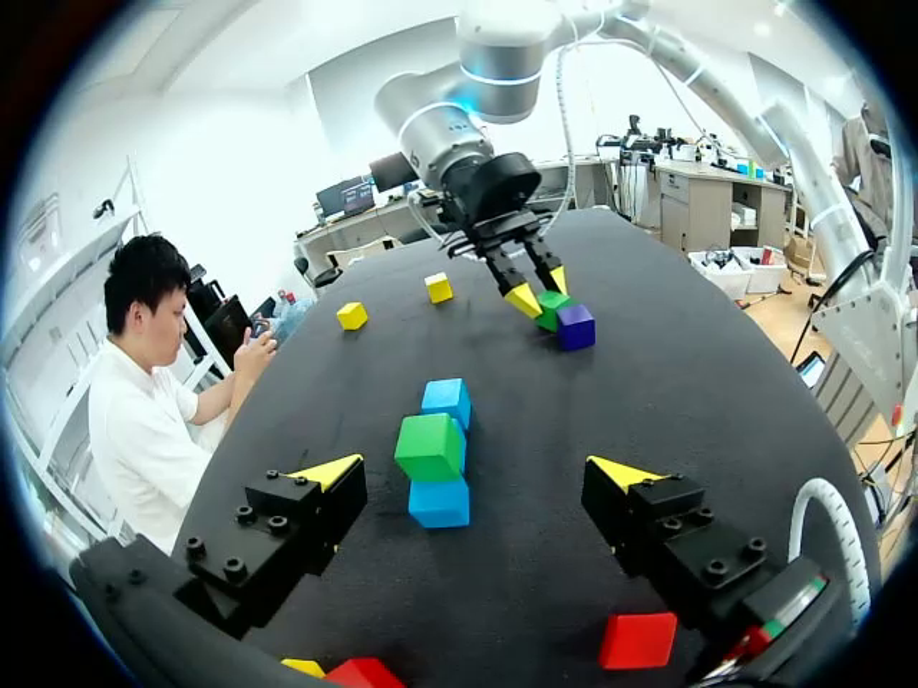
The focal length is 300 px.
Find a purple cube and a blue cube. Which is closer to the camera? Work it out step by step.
Purple cube: at (575, 321), depth ≈ 26.4 cm
Blue cube: at (438, 505), depth ≈ 16.0 cm
Compare the depths: 16.0 < 26.4
Closer: blue cube
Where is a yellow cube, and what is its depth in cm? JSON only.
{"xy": [352, 316], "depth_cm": 41.6}
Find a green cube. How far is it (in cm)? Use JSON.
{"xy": [428, 450], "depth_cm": 15.9}
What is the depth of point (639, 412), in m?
0.205
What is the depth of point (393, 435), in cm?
25.1
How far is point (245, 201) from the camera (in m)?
1.716
